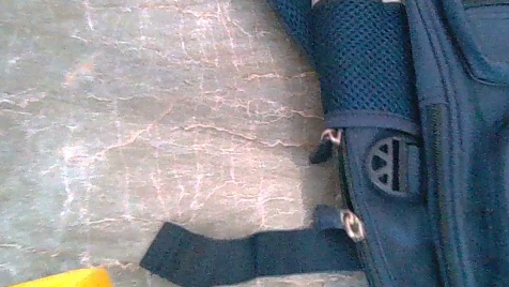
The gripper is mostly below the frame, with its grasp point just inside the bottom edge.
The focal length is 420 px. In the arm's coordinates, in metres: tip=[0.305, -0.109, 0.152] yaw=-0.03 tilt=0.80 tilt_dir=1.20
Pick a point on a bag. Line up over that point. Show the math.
Bag: at (434, 13)
Spot straight below the gripper: (237, 263)
Gap right in the image ≈ 0.082 m
Gap up in the image ≈ 0.119 m
Image right, in the arm's axes = (cos(yaw), sin(yaw)) = (cos(-0.03), sin(-0.03)) = (1.000, -0.030)
Image up, in the arm's axes = (-sin(yaw), cos(yaw)) = (0.030, 1.000)
Move = gap right × image right + gap up × image up = 0.082 × (1.000, -0.030) + 0.119 × (0.030, 1.000) = (0.086, 0.117) m
New position = tip + move = (0.305, -0.109) + (0.086, 0.117) = (0.391, 0.008) m
Length of the move = √(0.086² + 0.117²) = 0.145 m
Lined up to begin with (within 0.02 m)? 0.145 ≥ 0.02, so no
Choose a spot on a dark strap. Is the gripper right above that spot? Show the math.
Dark strap: at (195, 261)
Spot straight below the gripper: (237, 263)
Gap right in the image ≈ -0.021 m
Gap up in the image ≈ 0.001 m
Image right, in the arm's axes = (cos(yaw), sin(yaw)) = (cos(-0.03), sin(-0.03)) = (1.000, -0.030)
Image up, in the arm's axes = (-sin(yaw), cos(yaw)) = (0.030, 1.000)
Move = gap right × image right + gap up × image up = -0.021 × (1.000, -0.030) + 0.001 × (0.030, 1.000) = (-0.021, 0.002) m
New position = tip + move = (0.305, -0.109) + (-0.021, 0.002) = (0.284, -0.107) m
Length of the move = √((-0.021)² + 0.002²) = 0.021 m
Lined up (within 0.02 m)? 0.021 ≥ 0.02, so no
